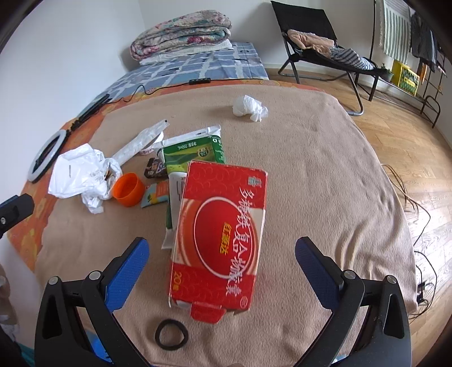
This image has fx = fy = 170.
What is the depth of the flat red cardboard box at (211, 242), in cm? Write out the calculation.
Physical span ≈ 7.4 cm
Edges: (175, 237), (260, 250)
Span in pixels = √((260 − 175)² + (250 − 237)²) = 86 px
Depth = focal length × physical span ÷ span in pixels = 170 × 7.4 ÷ 86 = 14.6 cm
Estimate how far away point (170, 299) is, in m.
0.134
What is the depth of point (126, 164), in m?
0.266
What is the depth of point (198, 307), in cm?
12.7
